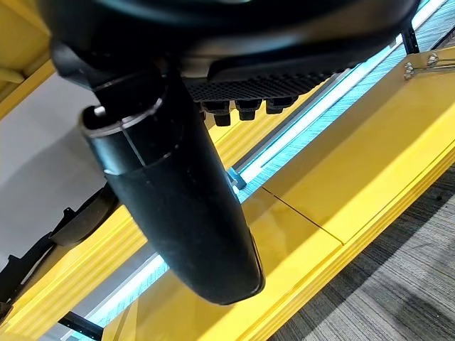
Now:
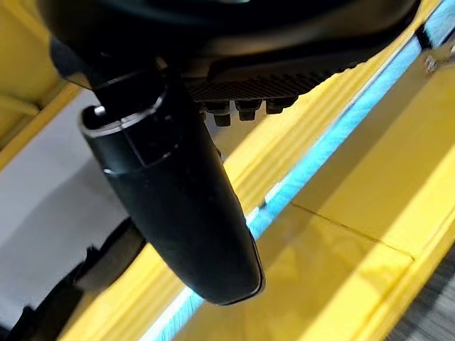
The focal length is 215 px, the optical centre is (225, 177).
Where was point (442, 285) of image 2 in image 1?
[372, 269]
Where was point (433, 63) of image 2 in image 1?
[410, 70]
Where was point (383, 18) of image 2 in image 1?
on the gripper
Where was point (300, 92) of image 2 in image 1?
on the gripper
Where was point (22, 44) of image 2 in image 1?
[7, 19]
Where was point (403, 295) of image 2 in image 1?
[327, 272]
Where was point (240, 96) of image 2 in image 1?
on the gripper
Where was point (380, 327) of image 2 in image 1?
[305, 294]
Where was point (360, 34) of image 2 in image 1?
on the gripper
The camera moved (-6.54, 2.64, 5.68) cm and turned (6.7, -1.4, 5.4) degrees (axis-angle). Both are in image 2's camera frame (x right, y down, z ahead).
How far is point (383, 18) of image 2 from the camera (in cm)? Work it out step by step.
Same point in image 1: it moves with the camera, so can't triangulate
Depth ~ 3.8 cm
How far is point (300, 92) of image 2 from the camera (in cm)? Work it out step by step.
Same point in image 1: it moves with the camera, so can't triangulate
Depth ~ 6.9 cm
